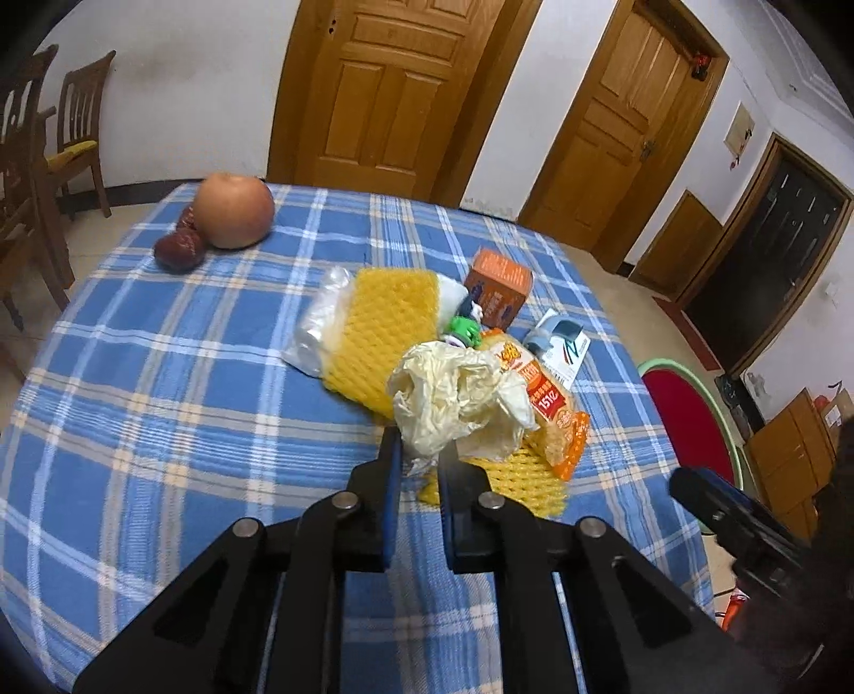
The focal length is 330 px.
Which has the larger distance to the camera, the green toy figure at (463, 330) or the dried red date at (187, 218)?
the dried red date

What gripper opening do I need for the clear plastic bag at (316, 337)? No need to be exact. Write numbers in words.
twenty-four millimetres

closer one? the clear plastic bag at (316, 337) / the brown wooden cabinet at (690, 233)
the clear plastic bag

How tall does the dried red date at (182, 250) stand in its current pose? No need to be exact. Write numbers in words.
twenty-seven millimetres

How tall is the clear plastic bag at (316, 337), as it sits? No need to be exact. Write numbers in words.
thirty-four millimetres

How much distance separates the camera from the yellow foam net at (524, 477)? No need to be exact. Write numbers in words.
one hundred sixty-five millimetres

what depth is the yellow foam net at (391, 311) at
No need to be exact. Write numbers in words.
one hundred eighty-five millimetres

